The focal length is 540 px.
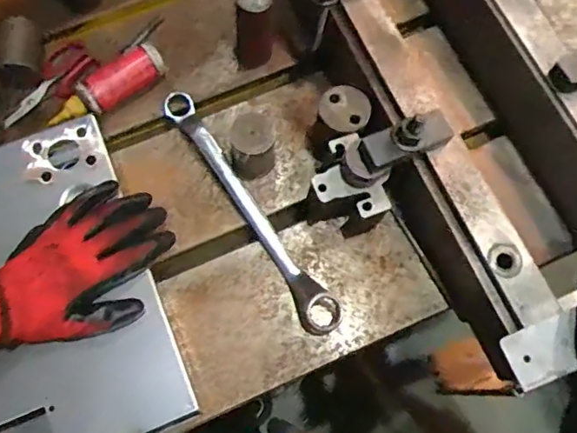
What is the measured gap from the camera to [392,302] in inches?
21.15

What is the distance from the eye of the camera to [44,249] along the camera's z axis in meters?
0.452

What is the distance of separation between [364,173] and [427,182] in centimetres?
6.2

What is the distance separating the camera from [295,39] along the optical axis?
23.07 inches

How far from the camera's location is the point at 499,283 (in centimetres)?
47.2

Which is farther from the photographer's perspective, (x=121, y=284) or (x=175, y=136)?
(x=175, y=136)

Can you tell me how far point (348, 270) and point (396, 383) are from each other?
30.63 inches

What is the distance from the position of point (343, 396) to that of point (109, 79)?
3.089 ft

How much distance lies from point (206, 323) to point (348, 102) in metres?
0.257

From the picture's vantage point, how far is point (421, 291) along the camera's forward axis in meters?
0.541

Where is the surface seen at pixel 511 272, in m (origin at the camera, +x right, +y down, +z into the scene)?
(0.191, 0.048, 0.474)

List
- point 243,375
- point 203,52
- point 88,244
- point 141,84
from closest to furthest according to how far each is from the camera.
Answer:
point 88,244
point 243,375
point 141,84
point 203,52

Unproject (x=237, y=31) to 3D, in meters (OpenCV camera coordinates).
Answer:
(-0.055, -0.199, 0.576)

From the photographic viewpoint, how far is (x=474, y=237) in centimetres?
48.0

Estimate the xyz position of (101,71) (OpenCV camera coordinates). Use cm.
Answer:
(-19.9, -15.4, 56.1)

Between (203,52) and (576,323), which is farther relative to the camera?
(203,52)

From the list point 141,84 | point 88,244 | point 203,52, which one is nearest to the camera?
point 88,244

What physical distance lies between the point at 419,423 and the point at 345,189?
859 mm

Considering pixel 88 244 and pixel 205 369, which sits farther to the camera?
pixel 205 369

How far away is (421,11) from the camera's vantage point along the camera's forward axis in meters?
0.645

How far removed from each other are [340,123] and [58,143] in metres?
0.279

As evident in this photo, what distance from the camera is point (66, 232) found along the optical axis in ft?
1.513

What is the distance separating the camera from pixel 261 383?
1.656 feet
